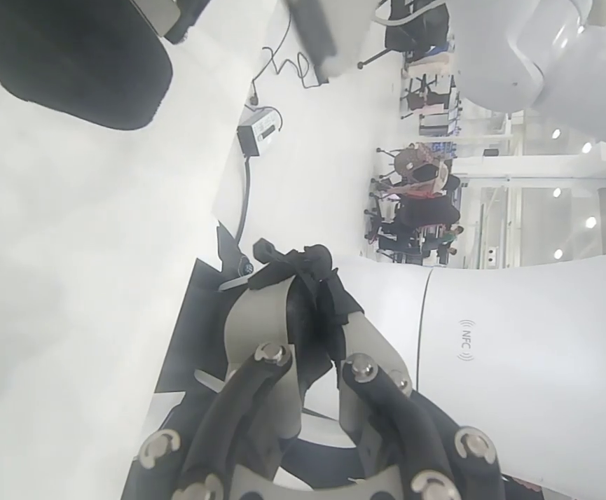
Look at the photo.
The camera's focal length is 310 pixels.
Can you tell me which is farther away, point (397,495) or point (436,156)?
Point (436,156).
Which one is closer to the lens, point (406,410) or point (581,336), in this image?
Point (406,410).
Depth to point (329,89), please. Use meters. Round it.
Approximately 2.54 m.
What's the z-distance of point (62,486) from the camera (meters)? Round it.
Approximately 0.21 m.
I need to know if point (495,184) is closer than 10 m to the camera.
Yep.
Tell me the distance between point (495,184) and point (397,495). Use meters. Round it.
Approximately 6.02 m.
If I drew a straight line from point (62,486) to point (436,156), how long would it be (meters)? Round it.
Approximately 4.39 m.
